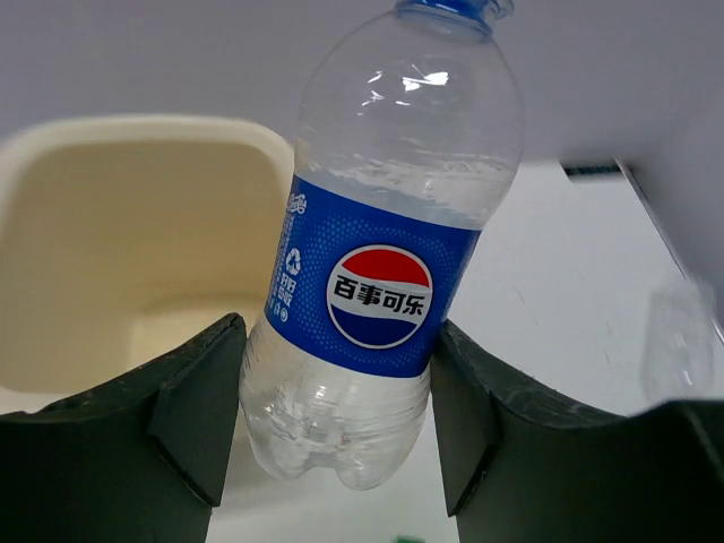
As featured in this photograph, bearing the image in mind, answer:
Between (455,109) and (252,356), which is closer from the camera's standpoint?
(455,109)

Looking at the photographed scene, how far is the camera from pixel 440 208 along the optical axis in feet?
0.360

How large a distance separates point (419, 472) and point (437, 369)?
15.80 inches

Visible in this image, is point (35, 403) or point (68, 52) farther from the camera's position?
point (68, 52)

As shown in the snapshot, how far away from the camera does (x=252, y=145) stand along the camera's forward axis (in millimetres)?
321

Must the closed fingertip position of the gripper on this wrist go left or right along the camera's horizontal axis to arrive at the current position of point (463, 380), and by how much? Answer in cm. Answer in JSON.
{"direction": "right", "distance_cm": 3.0}

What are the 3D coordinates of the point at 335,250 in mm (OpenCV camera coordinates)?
(-5, -6, 112)

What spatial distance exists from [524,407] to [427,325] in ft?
0.166

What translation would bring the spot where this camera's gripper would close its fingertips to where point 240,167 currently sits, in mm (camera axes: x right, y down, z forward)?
(-82, -100, 192)

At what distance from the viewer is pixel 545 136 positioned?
0.672 meters

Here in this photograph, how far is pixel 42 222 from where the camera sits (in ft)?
1.079

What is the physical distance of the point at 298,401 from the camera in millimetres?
122

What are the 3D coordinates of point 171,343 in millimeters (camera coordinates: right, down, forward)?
(-210, 78, 510)

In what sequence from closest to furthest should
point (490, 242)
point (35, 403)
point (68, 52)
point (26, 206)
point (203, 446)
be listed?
point (203, 446), point (35, 403), point (26, 206), point (68, 52), point (490, 242)

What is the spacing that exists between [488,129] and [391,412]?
0.080 meters

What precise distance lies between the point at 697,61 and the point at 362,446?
2.431ft

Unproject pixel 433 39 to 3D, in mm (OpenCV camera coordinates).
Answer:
(20, -59, 110)

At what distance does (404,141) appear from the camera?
0.356 ft

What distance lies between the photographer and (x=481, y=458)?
0.281 feet

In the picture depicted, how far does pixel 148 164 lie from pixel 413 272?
0.297 metres

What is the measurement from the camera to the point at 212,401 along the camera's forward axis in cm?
11.1

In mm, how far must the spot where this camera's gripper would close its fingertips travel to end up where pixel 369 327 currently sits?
34

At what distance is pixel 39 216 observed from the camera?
0.325 metres

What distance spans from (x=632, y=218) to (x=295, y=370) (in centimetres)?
74.3

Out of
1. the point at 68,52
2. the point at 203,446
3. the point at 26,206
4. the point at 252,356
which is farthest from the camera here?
the point at 68,52

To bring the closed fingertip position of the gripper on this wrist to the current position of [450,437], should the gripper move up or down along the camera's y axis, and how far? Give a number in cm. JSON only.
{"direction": "down", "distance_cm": 2.4}

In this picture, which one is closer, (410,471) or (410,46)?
(410,46)
